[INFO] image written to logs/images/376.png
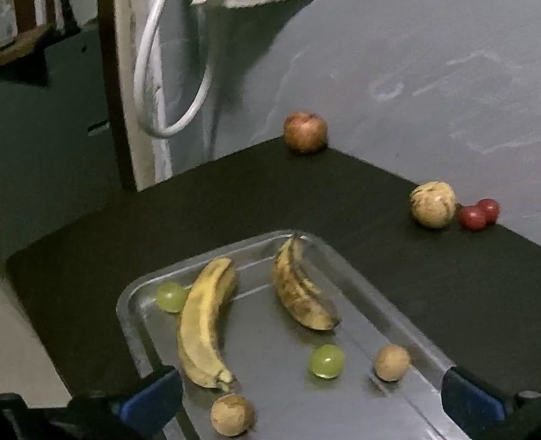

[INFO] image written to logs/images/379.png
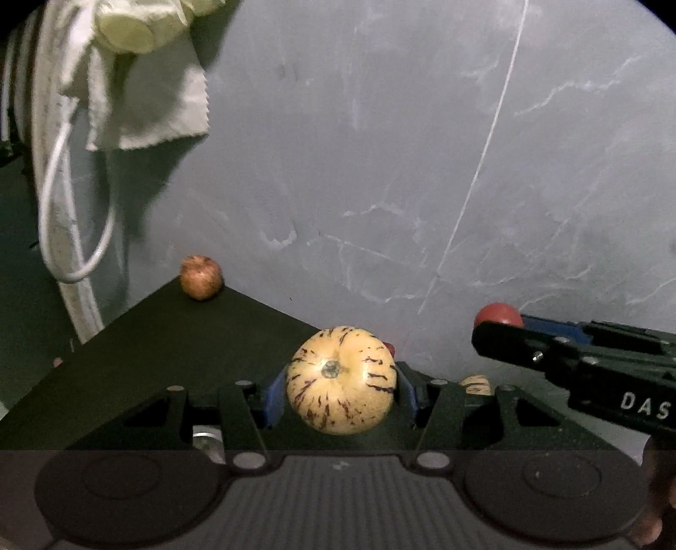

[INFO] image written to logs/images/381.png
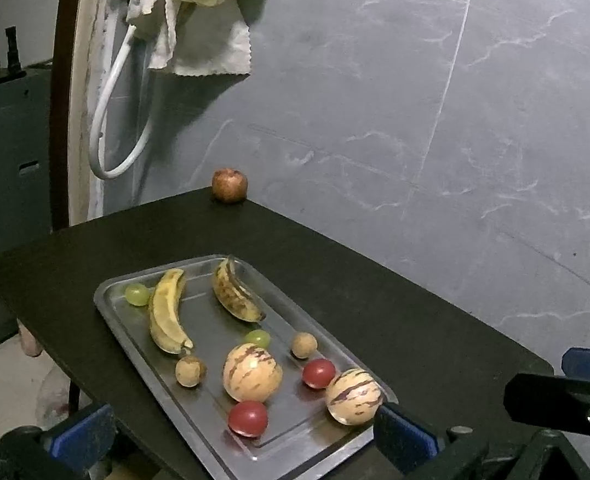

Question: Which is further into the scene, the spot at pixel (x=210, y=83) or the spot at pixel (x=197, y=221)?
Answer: spot at pixel (x=210, y=83)

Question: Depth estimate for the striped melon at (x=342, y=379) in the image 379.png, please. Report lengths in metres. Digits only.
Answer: 0.131

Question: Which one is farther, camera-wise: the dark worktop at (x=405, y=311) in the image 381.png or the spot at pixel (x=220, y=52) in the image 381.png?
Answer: spot at pixel (x=220, y=52) in the image 381.png

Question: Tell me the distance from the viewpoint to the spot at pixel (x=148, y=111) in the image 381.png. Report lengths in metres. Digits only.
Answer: 0.814

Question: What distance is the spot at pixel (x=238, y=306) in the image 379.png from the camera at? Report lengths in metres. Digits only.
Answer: 0.448

